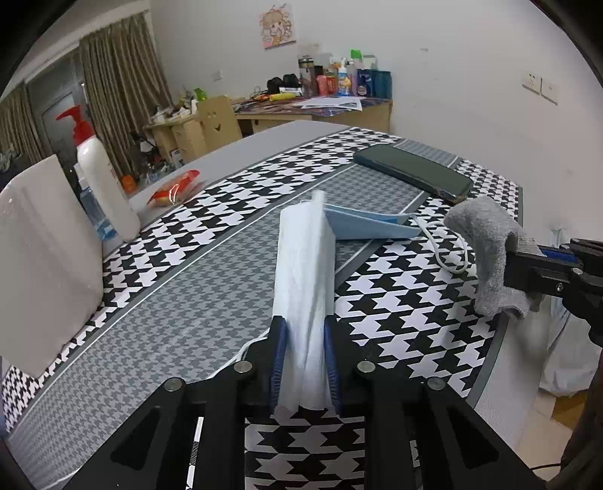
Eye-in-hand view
What depth does the camera see the face mask at (cm)? No need to be exact. It's 12 centimetres away.
Locate a grey cloth and estimate the distance from the camera (cm). (486, 249), 9 centimetres
For this image, is pixel (294, 378) less than 6 centimetres away from the camera? Answer yes or no. No
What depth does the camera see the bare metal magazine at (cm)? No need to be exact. I can't answer that: there isn't a bare metal magazine in the photo.
Which one's nearer, pixel (285, 292) or the counter at (211, 286)? Going with pixel (285, 292).
distance from camera to pixel (269, 333) (cm)? No need to be exact. Pixel (269, 333) sits about 10 centimetres away.
